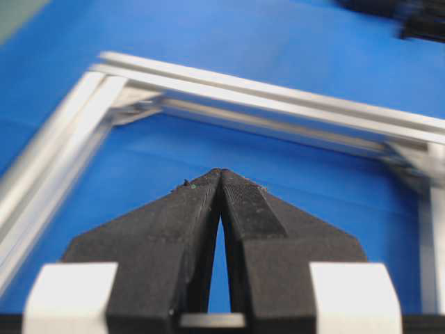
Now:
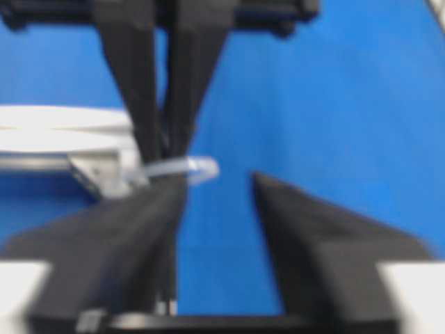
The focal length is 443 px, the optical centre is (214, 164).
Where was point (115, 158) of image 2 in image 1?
[426, 149]
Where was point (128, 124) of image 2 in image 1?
[436, 126]
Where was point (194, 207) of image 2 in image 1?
out of view
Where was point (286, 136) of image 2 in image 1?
out of view
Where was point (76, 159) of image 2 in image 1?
[396, 145]
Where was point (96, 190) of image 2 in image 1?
[407, 170]
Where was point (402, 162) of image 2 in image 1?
out of view
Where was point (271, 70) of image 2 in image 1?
out of view
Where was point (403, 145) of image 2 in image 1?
out of view
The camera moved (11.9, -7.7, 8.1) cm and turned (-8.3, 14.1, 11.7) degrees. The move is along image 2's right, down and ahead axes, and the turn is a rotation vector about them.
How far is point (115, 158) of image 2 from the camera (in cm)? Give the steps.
Same point in image 1: (426, 149)
Lens distortion: small
With the camera's turn undone = (426, 149) rotated by (8.3, -14.1, -11.7) degrees = (294, 58)
Parallax in x = 294 - 115 = 179 px
Pixels from centre = 294 - 214 = 80 px
Depth = (focal length · move right - pixels from centre · move ahead) / parallax = (443 · 11.9 - 80 · 8.1) / 179 = (5271.7 - 648) / 179 = 4623.7 / 179 = 25.8 cm
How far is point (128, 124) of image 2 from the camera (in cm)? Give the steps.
Same point in image 1: (436, 126)
Lens distortion: small
With the camera's turn undone = (436, 126) rotated by (8.3, -14.1, -11.7) degrees = (300, 35)
Parallax in x = 300 - 128 = 172 px
Pixels from centre = 300 - 214 = 86 px
Depth = (focal length · move right - pixels from centre · move ahead) / parallax = (443 · 11.9 - 86 · 8.1) / 172 = (5271.7 - 696.6) / 172 = 4575.1 / 172 = 26.6 cm
